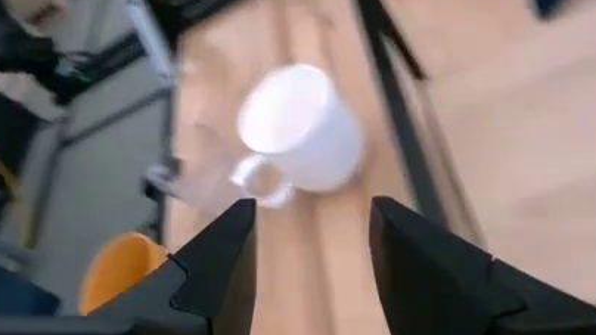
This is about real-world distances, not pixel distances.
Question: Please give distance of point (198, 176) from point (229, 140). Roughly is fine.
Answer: 5 centimeters

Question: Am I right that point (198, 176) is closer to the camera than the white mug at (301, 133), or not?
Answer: no

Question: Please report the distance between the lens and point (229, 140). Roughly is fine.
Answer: 55 centimeters

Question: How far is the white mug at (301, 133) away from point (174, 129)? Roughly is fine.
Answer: 30 centimeters

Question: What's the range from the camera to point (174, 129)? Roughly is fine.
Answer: 62 centimeters

